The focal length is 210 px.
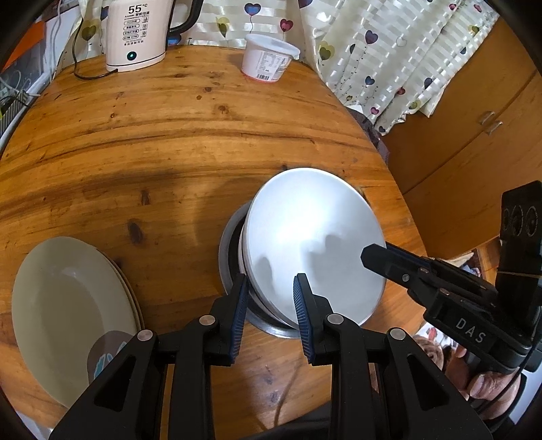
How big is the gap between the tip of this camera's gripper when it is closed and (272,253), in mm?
22

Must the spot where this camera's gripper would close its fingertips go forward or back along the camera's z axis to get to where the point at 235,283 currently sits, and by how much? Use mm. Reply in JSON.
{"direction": "back", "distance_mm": 24}

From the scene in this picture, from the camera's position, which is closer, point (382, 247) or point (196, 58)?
point (382, 247)

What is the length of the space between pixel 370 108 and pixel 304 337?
3.439ft

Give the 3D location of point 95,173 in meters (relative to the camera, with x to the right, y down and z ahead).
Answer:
(-0.201, -0.062, 0.171)

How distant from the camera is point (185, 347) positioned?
0.060 meters

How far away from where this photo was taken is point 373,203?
1.000 feet

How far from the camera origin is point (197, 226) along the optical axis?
0.638ft

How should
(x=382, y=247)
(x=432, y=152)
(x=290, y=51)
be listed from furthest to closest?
(x=432, y=152), (x=290, y=51), (x=382, y=247)

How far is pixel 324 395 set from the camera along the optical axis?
6.34 inches

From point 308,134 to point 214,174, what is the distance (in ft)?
0.608

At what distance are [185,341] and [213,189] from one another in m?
0.176

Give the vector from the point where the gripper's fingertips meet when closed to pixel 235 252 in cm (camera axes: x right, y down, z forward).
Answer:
(-2.5, -1.5, 2.6)

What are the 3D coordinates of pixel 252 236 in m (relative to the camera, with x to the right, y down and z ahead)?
(-0.010, 0.006, 0.121)

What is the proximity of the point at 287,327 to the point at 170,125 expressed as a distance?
273 mm

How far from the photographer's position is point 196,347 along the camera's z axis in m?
0.061

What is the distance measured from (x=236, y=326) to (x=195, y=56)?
0.539 m

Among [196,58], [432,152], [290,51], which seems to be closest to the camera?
[290,51]

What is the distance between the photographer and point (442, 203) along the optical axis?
0.715 meters

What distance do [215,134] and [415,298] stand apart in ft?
0.910

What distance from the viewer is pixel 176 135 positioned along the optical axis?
9.03 inches

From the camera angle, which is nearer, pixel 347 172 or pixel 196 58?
pixel 347 172

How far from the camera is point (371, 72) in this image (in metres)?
0.633

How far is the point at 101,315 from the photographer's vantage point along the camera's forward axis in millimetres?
107

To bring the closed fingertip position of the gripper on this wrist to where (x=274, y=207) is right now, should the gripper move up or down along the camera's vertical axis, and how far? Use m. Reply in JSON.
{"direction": "up", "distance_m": 0.048}

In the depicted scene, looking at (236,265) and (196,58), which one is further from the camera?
(196,58)

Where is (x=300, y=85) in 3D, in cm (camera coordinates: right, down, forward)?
(7.4, -33.9, 41.2)
